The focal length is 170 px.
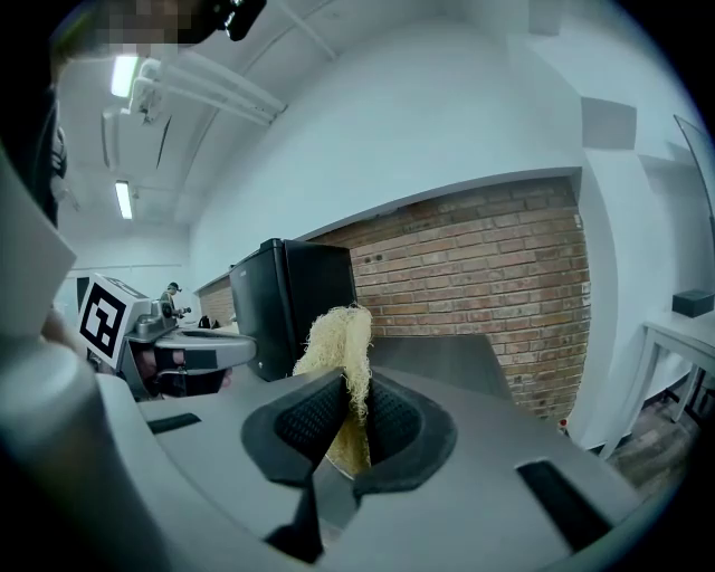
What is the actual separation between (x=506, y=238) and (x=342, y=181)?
86.7cm

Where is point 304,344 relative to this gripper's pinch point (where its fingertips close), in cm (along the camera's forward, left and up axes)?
(37.1, 14.4, -13.6)

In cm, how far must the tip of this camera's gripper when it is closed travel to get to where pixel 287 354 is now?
43.0

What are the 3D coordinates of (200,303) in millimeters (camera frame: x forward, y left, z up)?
(2943, 3417, -477)

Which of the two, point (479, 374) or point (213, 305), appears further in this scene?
point (213, 305)

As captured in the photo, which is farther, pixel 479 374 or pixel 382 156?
pixel 382 156

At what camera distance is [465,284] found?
706 millimetres

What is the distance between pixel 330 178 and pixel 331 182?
3.3 cm

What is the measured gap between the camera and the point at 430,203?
29.86 inches

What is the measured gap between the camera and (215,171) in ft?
5.907

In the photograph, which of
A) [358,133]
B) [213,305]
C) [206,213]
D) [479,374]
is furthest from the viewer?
[213,305]

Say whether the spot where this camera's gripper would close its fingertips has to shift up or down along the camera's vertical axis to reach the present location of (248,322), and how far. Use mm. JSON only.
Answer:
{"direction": "down", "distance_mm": 101}

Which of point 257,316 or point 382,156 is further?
point 382,156

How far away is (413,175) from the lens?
657mm

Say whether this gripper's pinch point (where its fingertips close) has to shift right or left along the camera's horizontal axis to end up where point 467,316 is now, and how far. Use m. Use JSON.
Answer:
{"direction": "right", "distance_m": 0.543}

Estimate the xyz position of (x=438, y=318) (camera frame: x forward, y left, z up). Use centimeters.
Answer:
(77.7, -41.7, -18.5)

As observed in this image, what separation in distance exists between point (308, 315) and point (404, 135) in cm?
91.8

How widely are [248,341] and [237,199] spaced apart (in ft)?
6.518

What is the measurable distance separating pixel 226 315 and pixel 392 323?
8.110ft

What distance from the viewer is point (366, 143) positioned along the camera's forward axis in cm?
75.0

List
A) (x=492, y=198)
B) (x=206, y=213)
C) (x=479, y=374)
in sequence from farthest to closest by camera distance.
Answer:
(x=206, y=213) > (x=492, y=198) > (x=479, y=374)

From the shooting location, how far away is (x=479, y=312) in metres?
0.675

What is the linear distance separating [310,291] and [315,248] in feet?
0.504

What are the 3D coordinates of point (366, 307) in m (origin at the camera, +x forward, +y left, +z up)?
(0.975, -0.071, -0.152)

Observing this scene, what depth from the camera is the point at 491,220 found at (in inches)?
24.53

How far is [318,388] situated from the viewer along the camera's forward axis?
77 mm

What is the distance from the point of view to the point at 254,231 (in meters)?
1.315
